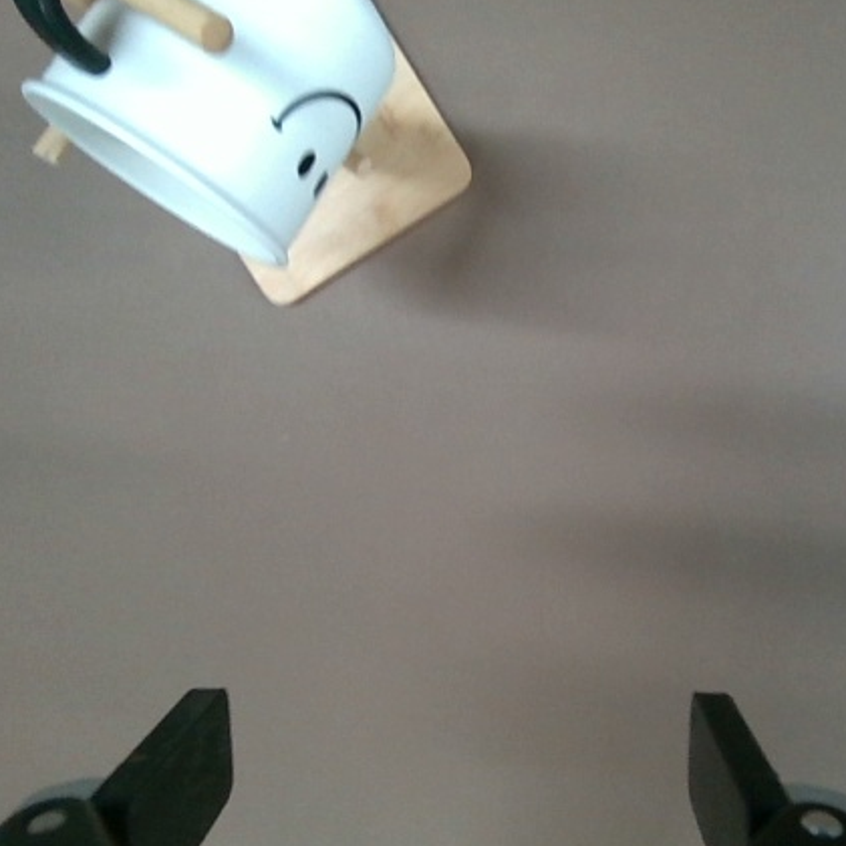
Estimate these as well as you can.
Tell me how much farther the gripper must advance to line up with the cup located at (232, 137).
3.2 in.
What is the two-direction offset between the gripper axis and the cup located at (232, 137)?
Move the gripper 2.9 in left and 5.8 in up.
